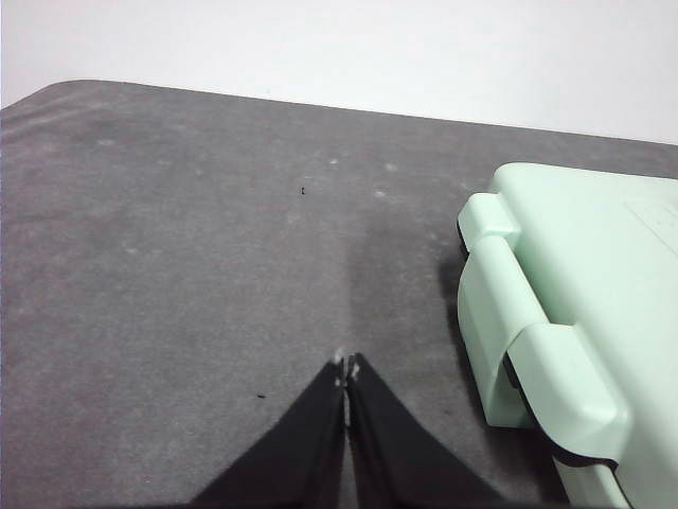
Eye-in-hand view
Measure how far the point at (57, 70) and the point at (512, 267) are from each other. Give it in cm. Straight-line distance, the point at (57, 70) to the point at (512, 267): 66.4 cm.
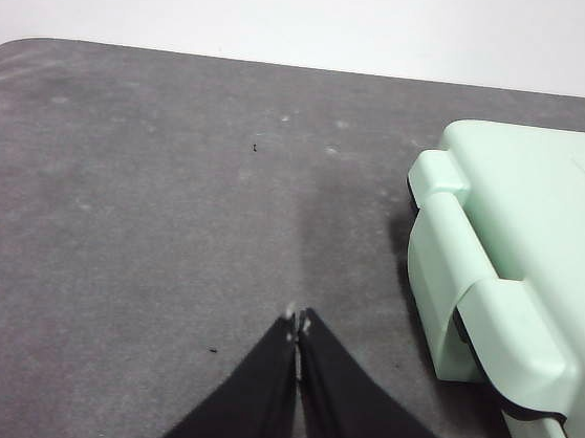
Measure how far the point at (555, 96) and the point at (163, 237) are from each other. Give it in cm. Straight-line distance, the point at (555, 96) to the point at (163, 237): 63.1 cm.
